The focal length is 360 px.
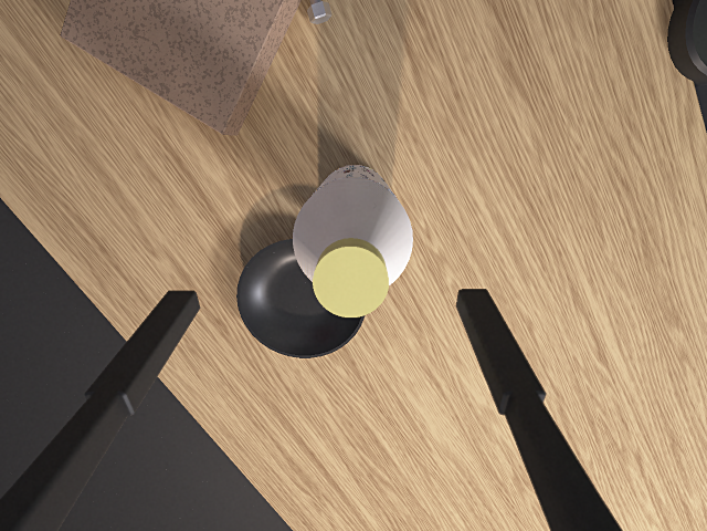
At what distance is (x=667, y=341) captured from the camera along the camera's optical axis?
0.382 metres

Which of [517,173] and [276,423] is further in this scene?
[276,423]

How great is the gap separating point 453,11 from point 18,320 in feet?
5.479

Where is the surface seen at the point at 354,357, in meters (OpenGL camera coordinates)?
(0.001, -0.100, -0.392)

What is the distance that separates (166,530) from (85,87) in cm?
196.9

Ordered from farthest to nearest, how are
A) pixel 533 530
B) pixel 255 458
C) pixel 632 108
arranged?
1. pixel 533 530
2. pixel 255 458
3. pixel 632 108

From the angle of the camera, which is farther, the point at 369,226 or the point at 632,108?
the point at 632,108

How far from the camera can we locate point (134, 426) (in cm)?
143.9

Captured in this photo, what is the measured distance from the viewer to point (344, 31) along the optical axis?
294mm

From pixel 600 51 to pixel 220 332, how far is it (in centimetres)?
43.1

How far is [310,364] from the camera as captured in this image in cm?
39.5

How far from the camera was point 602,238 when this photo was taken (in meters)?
0.347

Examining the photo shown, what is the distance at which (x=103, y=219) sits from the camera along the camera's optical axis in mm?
346

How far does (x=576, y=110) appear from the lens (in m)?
0.311

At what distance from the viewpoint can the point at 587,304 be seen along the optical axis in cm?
36.9

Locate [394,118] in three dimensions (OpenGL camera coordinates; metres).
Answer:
(0.036, 0.127, -0.315)

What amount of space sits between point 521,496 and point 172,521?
5.737ft
